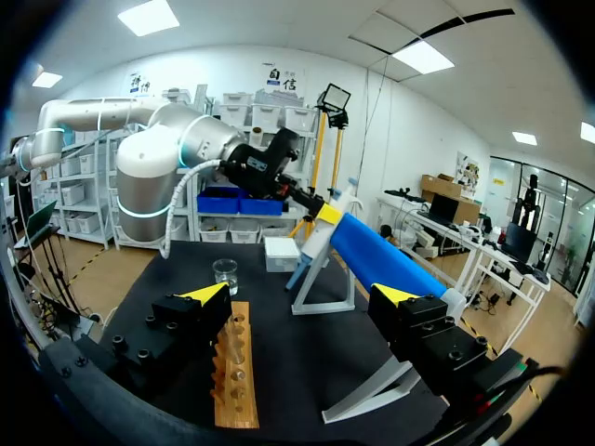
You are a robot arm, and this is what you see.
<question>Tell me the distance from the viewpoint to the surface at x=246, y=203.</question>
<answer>5.9 feet.</answer>
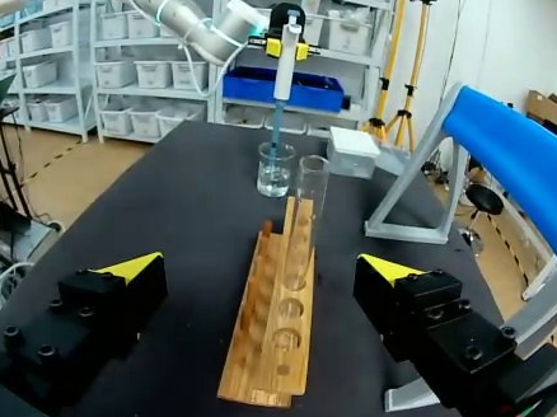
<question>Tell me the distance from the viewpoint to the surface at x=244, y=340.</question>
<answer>0.8 feet.</answer>
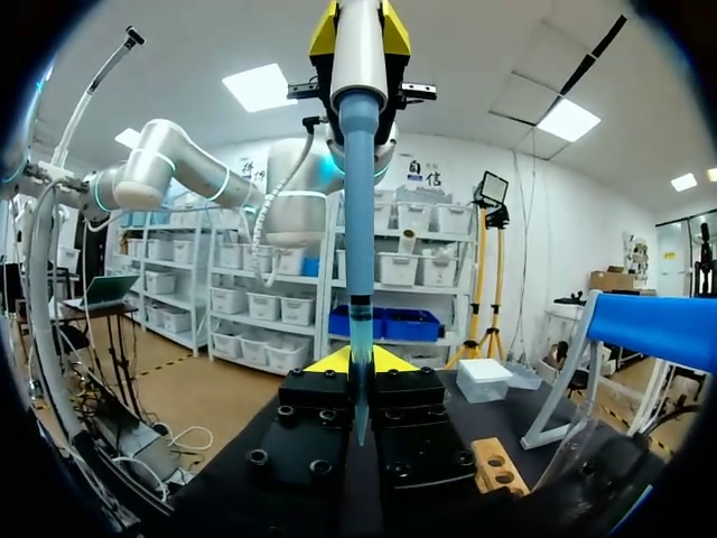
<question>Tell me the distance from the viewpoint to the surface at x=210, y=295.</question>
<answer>6.3 feet.</answer>
